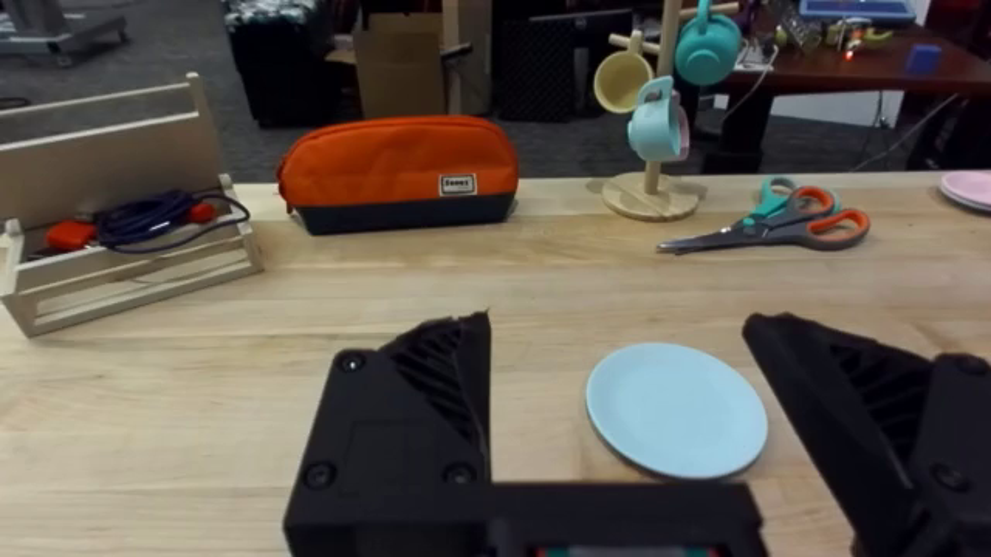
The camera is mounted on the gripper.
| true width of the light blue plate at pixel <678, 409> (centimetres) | 11.4 |
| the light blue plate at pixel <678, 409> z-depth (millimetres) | 374 |
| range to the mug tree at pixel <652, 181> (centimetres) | 59.5 |
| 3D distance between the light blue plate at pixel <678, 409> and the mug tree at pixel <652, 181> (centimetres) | 29.6 |
